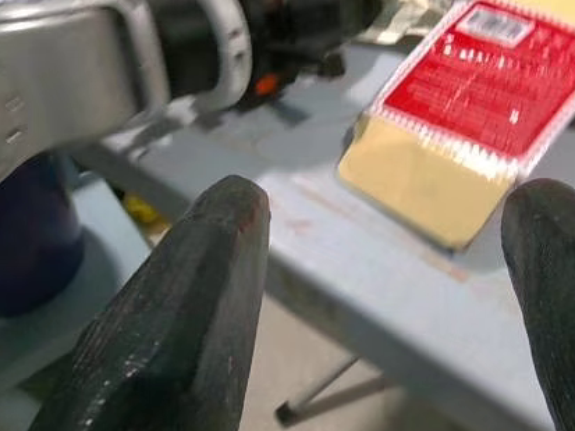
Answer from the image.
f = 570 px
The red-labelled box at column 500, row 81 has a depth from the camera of 9 inches.
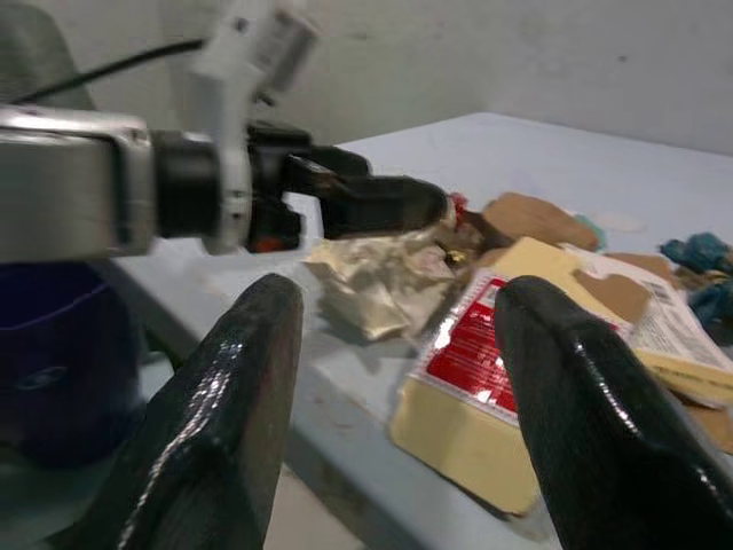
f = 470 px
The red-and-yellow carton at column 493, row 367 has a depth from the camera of 9 inches.
